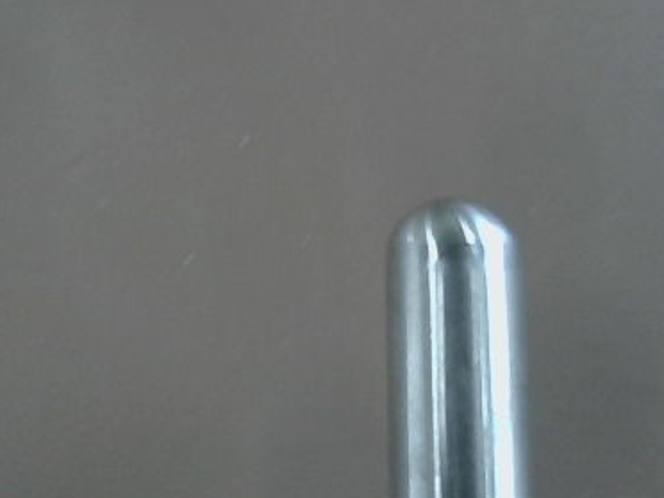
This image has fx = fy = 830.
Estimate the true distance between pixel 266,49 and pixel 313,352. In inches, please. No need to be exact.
Around 3 in.
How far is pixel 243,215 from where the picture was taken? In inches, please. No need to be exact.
Around 8 in.
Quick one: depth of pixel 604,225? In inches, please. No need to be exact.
Around 8 in.
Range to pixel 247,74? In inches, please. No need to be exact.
Around 8 in.
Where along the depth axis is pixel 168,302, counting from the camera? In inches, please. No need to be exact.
Around 8 in.
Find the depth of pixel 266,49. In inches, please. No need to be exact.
Around 8 in.
